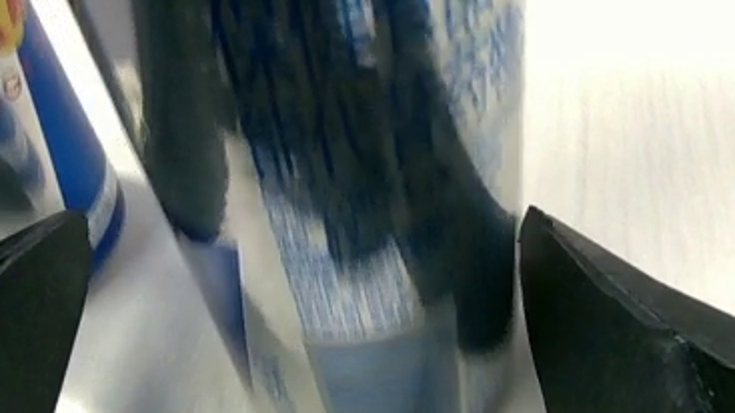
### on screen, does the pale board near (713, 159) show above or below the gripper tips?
above

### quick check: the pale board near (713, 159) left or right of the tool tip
right

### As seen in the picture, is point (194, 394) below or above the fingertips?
below

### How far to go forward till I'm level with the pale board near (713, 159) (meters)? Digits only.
0.019

